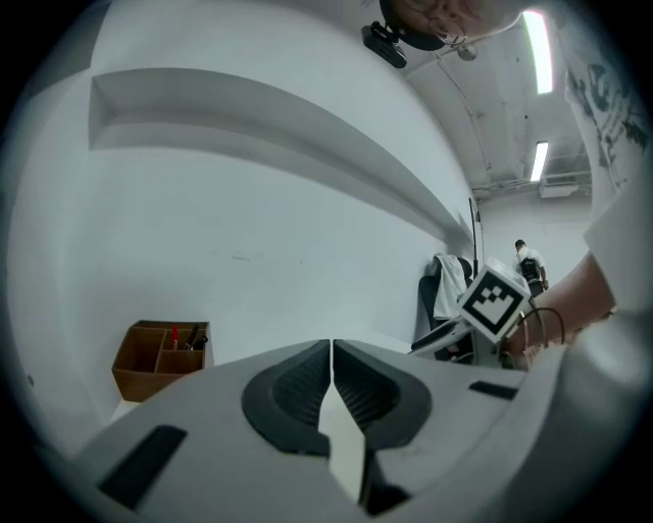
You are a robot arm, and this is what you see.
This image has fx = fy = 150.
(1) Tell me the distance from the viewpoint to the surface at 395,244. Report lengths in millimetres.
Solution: 771 mm from the camera.
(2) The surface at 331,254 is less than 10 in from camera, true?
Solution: no
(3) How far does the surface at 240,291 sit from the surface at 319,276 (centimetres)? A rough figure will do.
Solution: That's roughly 25 cm.
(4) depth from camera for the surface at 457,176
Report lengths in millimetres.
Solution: Roughly 1265 mm.
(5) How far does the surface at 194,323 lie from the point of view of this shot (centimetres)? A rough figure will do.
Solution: Approximately 30 cm.
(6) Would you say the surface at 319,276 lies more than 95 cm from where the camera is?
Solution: no
